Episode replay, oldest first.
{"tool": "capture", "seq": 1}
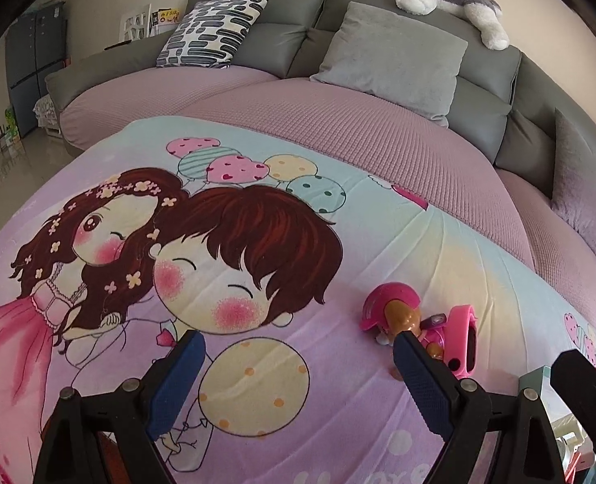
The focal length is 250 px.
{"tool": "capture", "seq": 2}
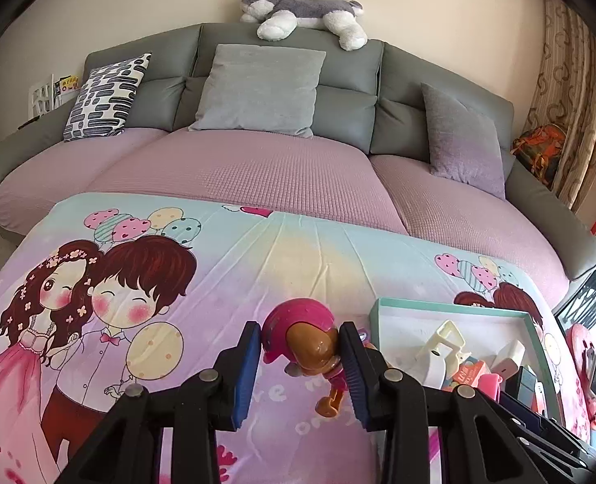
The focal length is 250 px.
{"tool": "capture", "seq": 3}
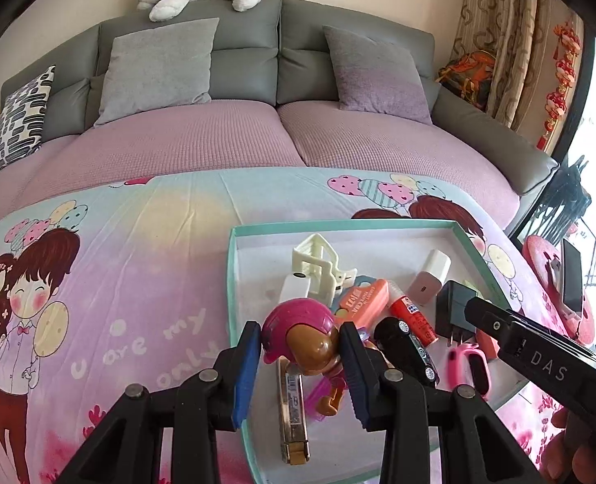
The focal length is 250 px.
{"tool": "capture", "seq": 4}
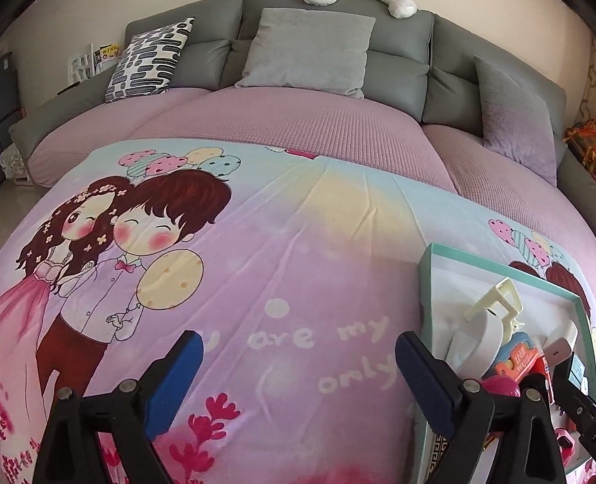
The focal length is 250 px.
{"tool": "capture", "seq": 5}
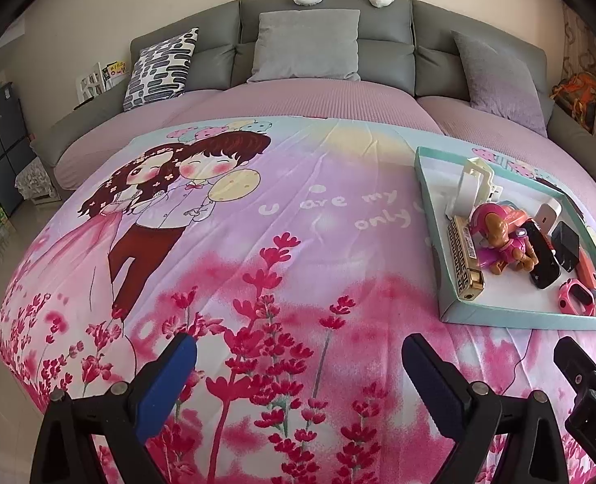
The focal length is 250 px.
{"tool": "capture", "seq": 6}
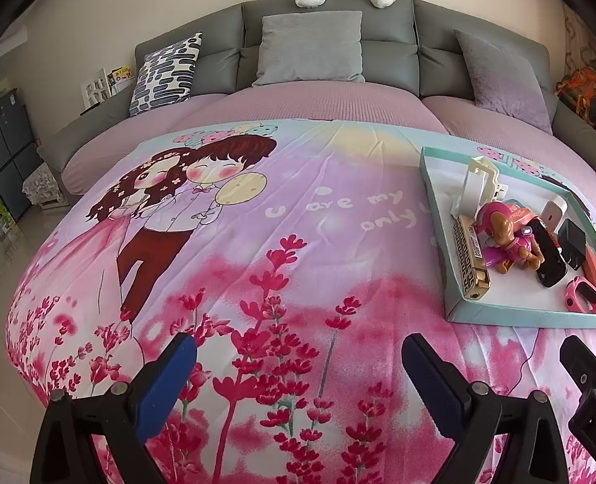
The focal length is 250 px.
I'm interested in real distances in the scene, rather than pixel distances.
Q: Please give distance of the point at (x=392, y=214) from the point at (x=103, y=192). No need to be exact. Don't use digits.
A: four hundred sixty-two millimetres
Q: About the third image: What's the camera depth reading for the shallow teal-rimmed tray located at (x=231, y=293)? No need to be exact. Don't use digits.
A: one hundred ninety-five millimetres
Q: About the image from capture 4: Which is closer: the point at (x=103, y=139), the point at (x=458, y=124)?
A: the point at (x=103, y=139)
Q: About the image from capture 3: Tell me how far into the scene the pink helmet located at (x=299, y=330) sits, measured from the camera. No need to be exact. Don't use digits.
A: one hundred four millimetres
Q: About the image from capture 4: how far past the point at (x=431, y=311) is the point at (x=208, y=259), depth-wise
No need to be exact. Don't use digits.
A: fifty-five millimetres
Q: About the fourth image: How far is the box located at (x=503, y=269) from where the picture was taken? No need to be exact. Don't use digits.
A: two hundred millimetres
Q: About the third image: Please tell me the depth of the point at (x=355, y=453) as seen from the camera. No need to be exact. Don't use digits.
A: one hundred thirty-one millimetres
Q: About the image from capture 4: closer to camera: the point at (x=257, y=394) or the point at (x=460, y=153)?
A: the point at (x=257, y=394)
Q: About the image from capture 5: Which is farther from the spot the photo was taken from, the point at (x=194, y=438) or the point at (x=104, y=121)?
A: the point at (x=104, y=121)
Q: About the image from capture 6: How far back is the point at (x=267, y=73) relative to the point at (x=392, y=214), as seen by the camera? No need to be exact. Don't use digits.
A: five hundred twenty-eight millimetres
